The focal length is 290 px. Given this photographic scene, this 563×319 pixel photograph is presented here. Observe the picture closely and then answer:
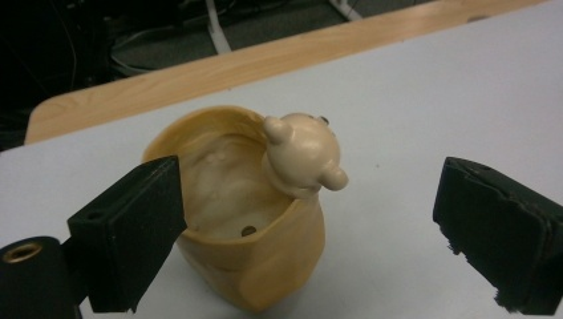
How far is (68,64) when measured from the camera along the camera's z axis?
105.1 centimetres

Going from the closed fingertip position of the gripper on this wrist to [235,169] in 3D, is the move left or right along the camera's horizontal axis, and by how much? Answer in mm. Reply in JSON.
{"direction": "left", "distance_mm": 36}

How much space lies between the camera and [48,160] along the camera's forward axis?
0.233 m

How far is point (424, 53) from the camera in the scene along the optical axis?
11.91 inches

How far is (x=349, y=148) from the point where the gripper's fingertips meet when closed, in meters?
0.122

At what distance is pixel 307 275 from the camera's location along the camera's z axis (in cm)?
15.3

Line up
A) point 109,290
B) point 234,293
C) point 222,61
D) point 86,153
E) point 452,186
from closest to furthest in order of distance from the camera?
point 109,290 < point 452,186 < point 234,293 < point 86,153 < point 222,61

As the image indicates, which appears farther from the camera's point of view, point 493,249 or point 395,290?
point 395,290

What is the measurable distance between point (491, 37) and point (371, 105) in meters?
0.186

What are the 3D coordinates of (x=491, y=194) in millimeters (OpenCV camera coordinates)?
(53, 9, 71)

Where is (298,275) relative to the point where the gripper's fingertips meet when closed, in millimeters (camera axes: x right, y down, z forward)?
(-1, 50, 30)

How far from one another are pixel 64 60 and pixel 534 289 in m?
1.348

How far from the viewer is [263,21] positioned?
5.247 ft

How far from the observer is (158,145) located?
129mm

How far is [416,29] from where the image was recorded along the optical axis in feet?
1.220

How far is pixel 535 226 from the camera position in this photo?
0.199 feet

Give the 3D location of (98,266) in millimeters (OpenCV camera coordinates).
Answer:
(-39, 23, 61)

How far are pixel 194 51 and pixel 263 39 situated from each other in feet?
1.175

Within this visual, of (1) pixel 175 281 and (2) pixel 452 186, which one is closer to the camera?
(2) pixel 452 186

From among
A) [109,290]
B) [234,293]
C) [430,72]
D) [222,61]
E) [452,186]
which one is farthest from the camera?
[222,61]

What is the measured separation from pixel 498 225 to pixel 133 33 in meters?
1.909

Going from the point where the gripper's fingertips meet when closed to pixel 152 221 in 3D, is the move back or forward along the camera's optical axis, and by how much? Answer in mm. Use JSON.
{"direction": "back", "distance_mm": 38}

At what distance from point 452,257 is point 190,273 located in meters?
0.156

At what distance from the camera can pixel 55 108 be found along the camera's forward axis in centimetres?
30.8

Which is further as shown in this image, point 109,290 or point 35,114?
point 35,114

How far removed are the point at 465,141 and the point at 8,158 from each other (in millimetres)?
371

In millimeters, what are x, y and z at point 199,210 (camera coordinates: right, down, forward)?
(-46, 28, 161)
